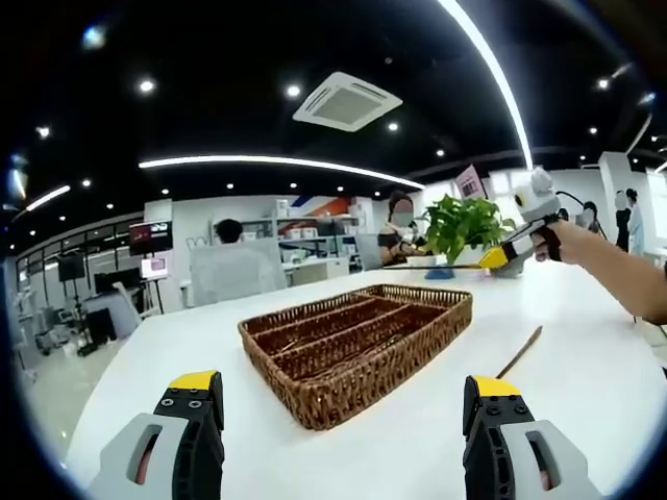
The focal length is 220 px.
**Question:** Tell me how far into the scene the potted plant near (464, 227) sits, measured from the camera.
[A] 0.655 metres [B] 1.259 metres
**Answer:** A

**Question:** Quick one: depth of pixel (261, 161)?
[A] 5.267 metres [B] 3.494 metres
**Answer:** B

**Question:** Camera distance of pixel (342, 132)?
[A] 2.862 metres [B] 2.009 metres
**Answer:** A

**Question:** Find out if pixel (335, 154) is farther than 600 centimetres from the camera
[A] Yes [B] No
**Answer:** B

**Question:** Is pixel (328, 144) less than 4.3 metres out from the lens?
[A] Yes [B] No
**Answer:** A

